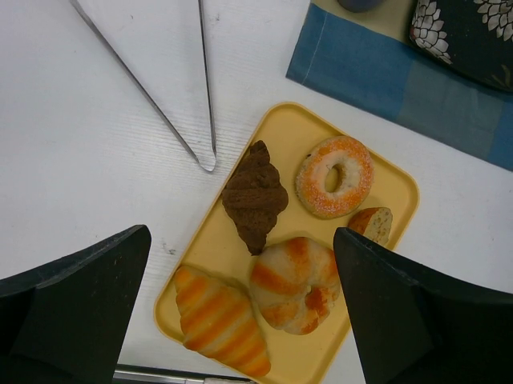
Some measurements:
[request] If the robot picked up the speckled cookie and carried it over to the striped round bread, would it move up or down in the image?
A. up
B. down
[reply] B.
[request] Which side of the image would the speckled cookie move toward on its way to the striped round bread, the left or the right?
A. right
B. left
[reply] B.
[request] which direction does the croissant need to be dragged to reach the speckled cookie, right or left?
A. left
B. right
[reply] B.
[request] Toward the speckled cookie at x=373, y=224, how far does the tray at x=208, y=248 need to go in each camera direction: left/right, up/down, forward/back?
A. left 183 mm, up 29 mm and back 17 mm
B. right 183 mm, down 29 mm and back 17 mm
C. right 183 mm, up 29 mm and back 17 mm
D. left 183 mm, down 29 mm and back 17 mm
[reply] C.
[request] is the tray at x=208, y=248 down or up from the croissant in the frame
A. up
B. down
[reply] A.
